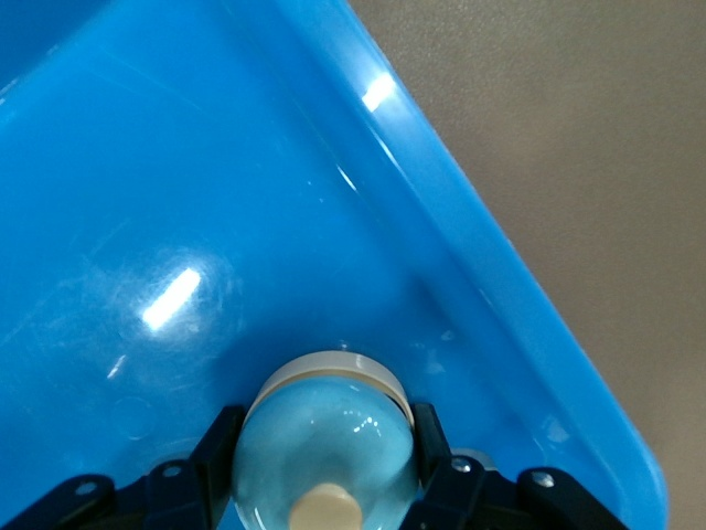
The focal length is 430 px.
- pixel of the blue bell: column 327, row 447
